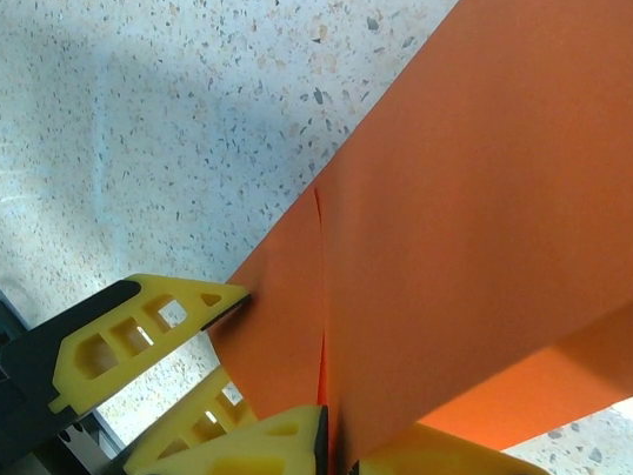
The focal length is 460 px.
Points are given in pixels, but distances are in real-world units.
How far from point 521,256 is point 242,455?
0.051 metres

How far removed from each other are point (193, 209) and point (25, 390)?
0.101 m

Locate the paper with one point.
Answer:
(480, 205)

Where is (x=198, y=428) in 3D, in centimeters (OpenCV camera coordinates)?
(-3.6, 5.8, 13.8)

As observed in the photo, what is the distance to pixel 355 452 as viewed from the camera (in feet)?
0.245

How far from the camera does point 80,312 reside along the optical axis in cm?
12.9

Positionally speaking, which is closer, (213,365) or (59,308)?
(213,365)

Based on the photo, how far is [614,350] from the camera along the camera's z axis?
0.097m

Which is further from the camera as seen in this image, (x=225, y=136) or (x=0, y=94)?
(x=0, y=94)

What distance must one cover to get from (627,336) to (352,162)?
78 millimetres

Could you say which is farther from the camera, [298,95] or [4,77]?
[4,77]

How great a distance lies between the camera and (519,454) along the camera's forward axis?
0.120 metres

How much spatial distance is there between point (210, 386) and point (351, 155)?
8.2 centimetres

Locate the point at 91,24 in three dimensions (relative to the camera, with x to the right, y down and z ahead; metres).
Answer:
(-0.109, -0.103, 0.228)

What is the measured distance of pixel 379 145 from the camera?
119mm

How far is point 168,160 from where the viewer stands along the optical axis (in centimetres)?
20.6

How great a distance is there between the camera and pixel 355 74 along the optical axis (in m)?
0.133

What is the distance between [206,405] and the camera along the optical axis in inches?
5.39
